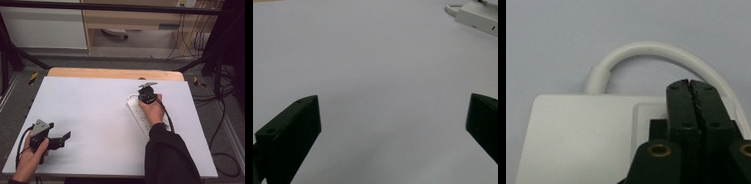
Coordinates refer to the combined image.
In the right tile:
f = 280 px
(1) Estimate the true distance between pixel 687,137 and the strip at 578,138.
1. 3.8 centimetres 2. 7.6 centimetres 3. 5.4 centimetres
Solution: 3. 5.4 centimetres
(2) Quick sanity check: pixel 637,76 more than 30 centimetres out from the camera?
1. No 2. Yes
Solution: 1. No
(3) How far back from the lens is the strip at 578,138?
1. 11.5 centimetres 2. 22.8 centimetres
Solution: 1. 11.5 centimetres
(4) What depth does the camera see pixel 705,107 at?
1. 12.1 centimetres 2. 17.6 centimetres 3. 8.3 centimetres
Solution: 3. 8.3 centimetres
